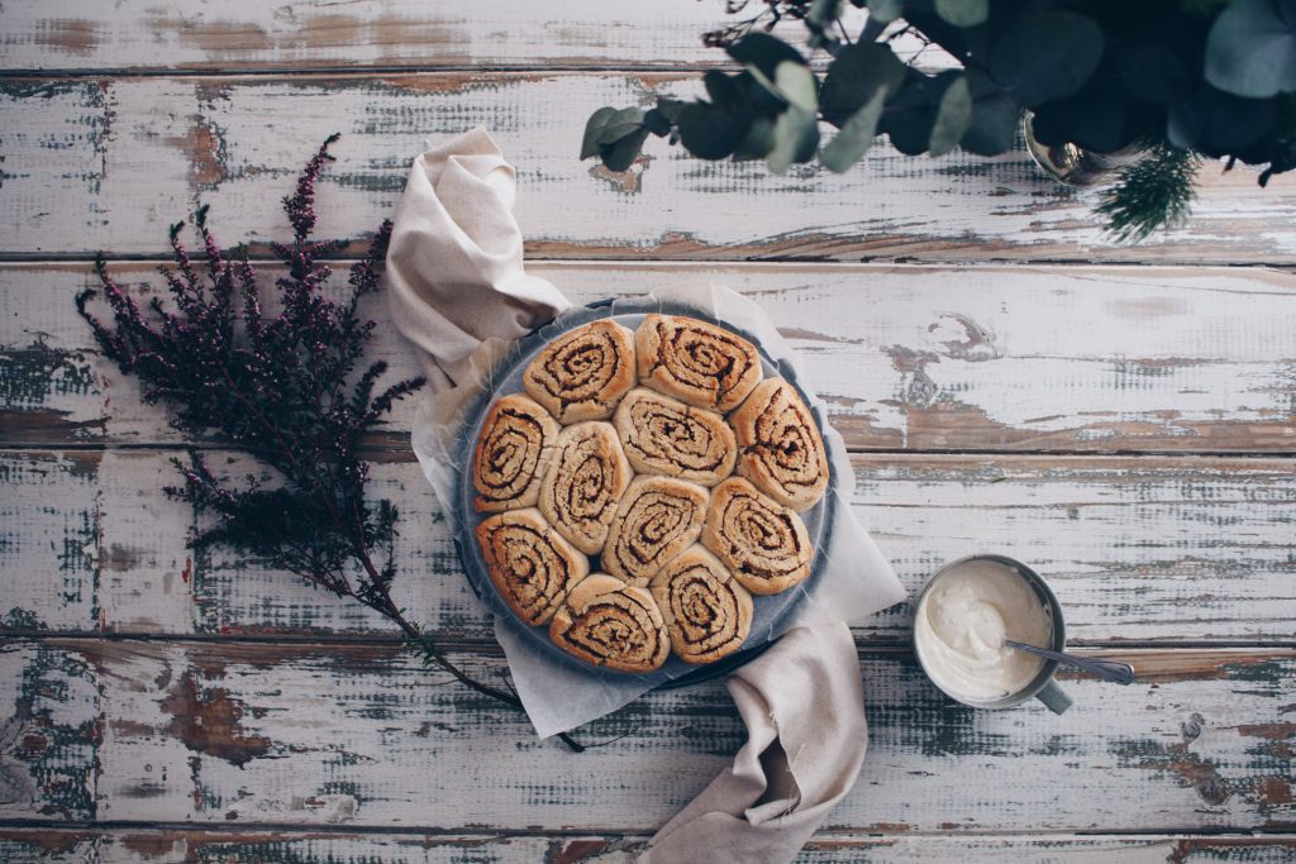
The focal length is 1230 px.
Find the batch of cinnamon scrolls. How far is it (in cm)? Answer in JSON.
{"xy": [646, 491], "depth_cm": 76.0}
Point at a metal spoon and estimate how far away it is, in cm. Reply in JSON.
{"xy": [1082, 662], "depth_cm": 76.0}
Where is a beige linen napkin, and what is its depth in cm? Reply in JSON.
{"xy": [461, 257], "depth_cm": 78.5}
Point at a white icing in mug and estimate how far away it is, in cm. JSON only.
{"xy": [982, 630], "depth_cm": 79.1}
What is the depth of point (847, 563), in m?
0.777
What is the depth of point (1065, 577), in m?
0.837
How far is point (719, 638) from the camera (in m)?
0.747
